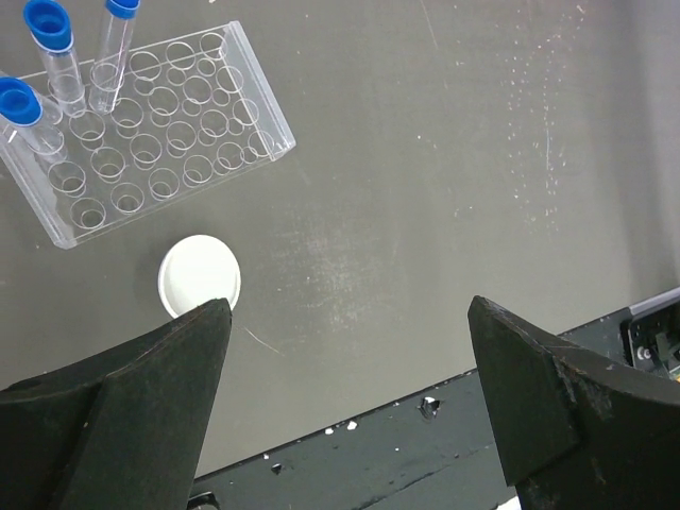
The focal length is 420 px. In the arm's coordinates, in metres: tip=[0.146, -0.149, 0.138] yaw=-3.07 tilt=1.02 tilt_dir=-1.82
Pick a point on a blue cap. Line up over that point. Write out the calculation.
Blue cap: at (19, 105)
Spot straight below the gripper: (258, 299)
Error right in the image ≈ -0.109 m
Error up in the image ≈ 0.073 m
Image right, in the arm's axes = (cos(yaw), sin(yaw)) = (cos(-3.07), sin(-3.07)) = (-0.997, -0.072)
Image up, in the arm's axes = (-sin(yaw), cos(yaw)) = (0.072, -0.997)
Move = error right × image right + error up × image up = -0.109 × (-0.997, -0.072) + 0.073 × (0.072, -0.997) = (0.114, -0.065) m
Target = tip + move = (0.146, -0.149) + (0.114, -0.065) = (0.260, -0.214) m
Distance to move = √(0.114² + (-0.065)²) = 0.131 m
Lined up already (within 0.02 m)? 0.131 ≥ 0.02, so no
